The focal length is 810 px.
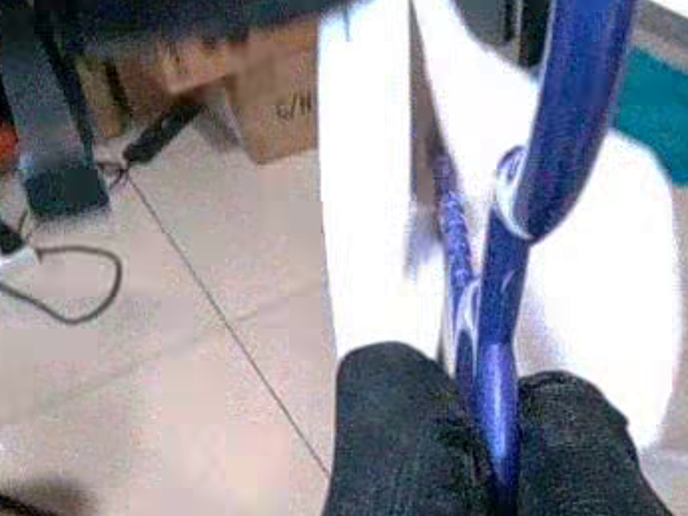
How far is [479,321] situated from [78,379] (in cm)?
123.4

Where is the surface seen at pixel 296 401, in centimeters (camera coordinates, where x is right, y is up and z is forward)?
(-6.5, -20.3, 113.5)

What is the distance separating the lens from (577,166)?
0.062 m

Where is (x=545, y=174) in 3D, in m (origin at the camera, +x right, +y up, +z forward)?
(0.016, 0.007, 0.063)

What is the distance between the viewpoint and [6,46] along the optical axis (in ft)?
0.522

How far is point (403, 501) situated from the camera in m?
0.064

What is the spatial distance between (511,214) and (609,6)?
0.019 metres

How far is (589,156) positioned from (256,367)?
1.157 meters

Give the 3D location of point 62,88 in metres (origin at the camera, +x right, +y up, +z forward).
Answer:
(-0.052, 0.032, 0.160)

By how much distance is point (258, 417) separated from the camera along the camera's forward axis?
112.5 cm

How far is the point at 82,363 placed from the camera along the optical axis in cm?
126.1

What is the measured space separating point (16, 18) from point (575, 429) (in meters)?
0.134

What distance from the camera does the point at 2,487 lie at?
3.635 feet

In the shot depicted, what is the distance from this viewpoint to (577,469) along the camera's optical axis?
0.224 feet

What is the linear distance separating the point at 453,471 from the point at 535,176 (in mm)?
26

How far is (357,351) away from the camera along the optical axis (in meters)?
0.092

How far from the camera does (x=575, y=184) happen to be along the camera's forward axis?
2.47 inches
